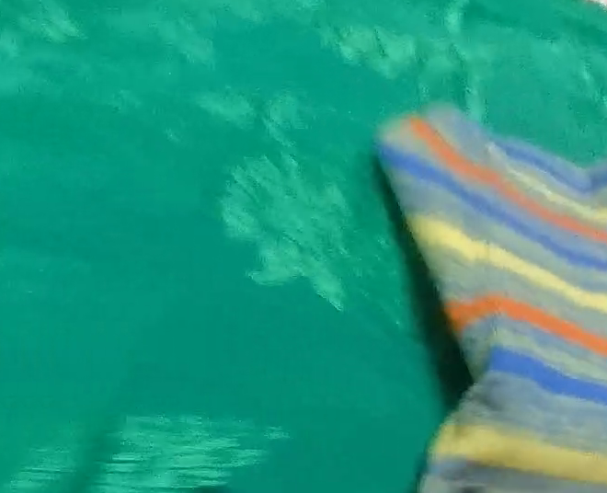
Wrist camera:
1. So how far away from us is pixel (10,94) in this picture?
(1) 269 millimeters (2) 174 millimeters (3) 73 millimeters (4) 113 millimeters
(1) 269 millimeters
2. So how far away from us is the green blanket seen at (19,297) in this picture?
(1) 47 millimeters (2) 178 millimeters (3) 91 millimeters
(2) 178 millimeters
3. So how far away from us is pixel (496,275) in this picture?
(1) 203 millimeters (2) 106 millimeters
(1) 203 millimeters
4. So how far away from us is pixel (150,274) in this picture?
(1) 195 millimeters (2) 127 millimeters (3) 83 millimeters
(1) 195 millimeters
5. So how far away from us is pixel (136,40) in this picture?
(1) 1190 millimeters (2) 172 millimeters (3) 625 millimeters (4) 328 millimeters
(4) 328 millimeters
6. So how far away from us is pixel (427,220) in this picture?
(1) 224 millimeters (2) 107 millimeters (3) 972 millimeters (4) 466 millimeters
(1) 224 millimeters
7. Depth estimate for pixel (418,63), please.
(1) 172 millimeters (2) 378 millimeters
(2) 378 millimeters
